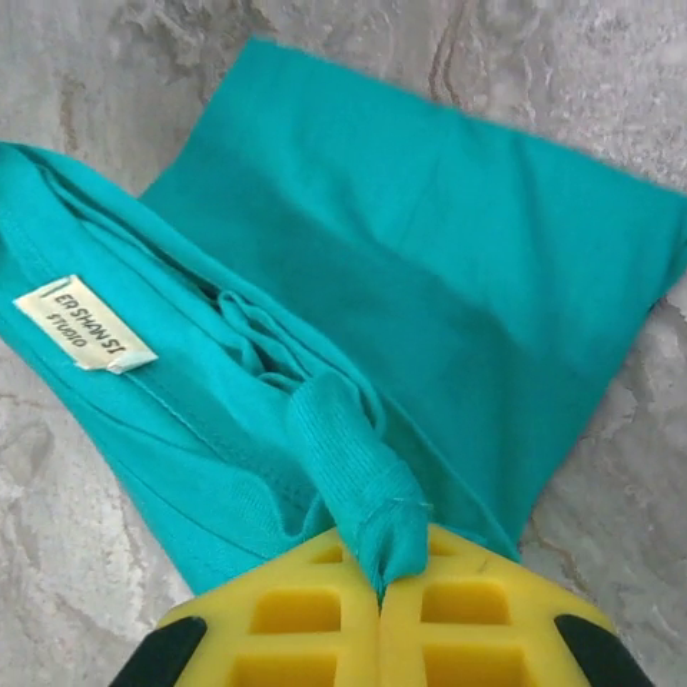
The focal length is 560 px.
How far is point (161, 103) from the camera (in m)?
0.310
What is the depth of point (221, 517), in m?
0.128
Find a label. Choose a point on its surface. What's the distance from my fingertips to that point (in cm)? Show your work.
Where the fingertips would meet: pixel (379, 555), depth ≈ 9.3 cm
Label: pixel (63, 307), depth ≈ 14.3 cm
Forward = object depth - fingertip depth = 14.3 - 9.3 = 5.0 cm
Right of the fingertips ≈ -8.1 cm
Down from the fingertips ≈ -4.5 cm
Distance = √(forward² + right² + down²) = √(5.0² + (-8.1)² + (-4.5)²) = 10.5 cm
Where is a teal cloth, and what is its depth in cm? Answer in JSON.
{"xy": [391, 292], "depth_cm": 21.2}
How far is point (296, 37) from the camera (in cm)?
28.6
